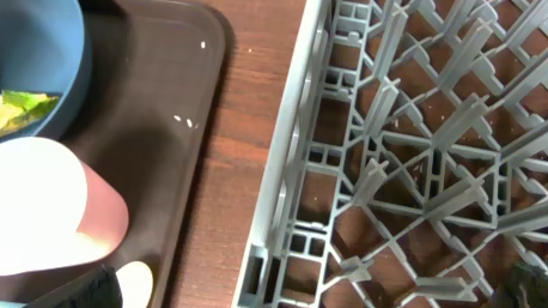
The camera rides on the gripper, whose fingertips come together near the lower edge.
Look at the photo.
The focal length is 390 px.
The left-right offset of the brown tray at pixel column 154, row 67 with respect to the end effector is 131 millimeters left.
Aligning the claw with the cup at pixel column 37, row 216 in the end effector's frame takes 145 millimeters left and 45 millimeters down.
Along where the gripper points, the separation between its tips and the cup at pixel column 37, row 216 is 103 millimeters.
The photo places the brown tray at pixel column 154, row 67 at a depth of 335 millimeters.
